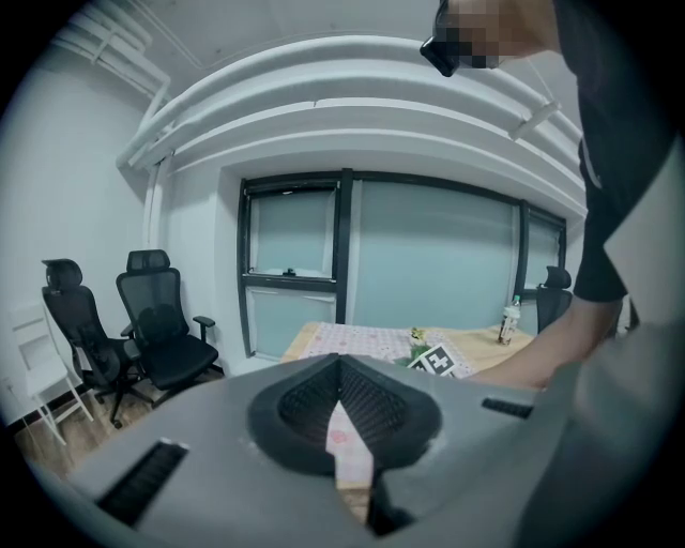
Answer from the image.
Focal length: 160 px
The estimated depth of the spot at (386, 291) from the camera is 1.3m.
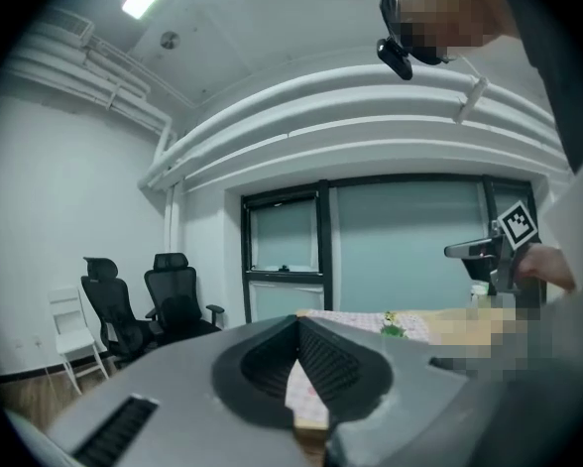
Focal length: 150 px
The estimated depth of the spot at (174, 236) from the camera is 1.5m.
